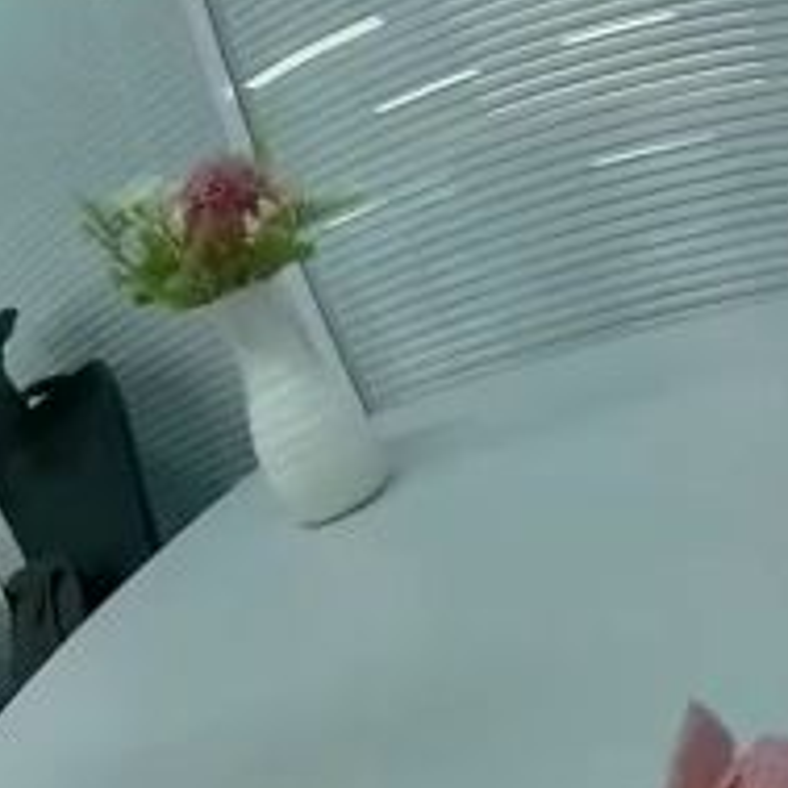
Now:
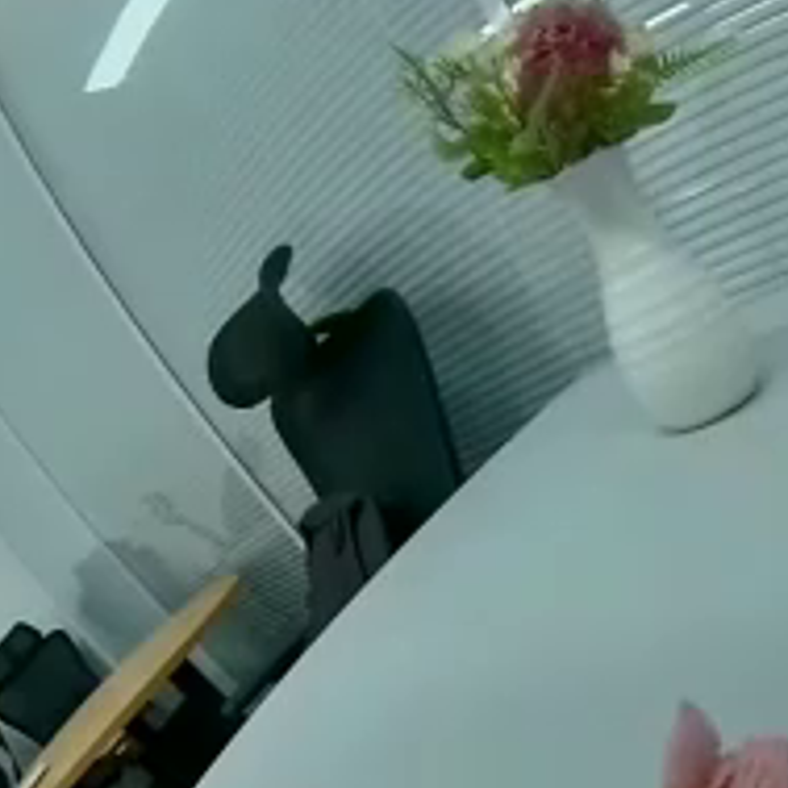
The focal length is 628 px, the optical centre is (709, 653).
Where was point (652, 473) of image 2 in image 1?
[281, 562]
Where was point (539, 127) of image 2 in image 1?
[194, 266]
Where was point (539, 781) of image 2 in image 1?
out of view
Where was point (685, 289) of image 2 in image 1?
[319, 403]
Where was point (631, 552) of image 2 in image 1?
[241, 633]
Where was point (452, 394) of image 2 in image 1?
[153, 465]
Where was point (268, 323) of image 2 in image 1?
out of view
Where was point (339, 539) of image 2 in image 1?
[40, 607]
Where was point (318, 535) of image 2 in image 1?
[22, 601]
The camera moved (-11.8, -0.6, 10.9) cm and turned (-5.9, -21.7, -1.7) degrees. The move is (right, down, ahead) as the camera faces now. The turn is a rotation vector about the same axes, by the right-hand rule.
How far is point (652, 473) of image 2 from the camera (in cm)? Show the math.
Match in image 1: (281, 562)
Lens distortion: too large to triangulate
Depth ~ 44.8 cm
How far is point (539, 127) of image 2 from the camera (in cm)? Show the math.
Match in image 1: (194, 266)
Lens distortion: too large to triangulate
Depth ~ 32.9 cm
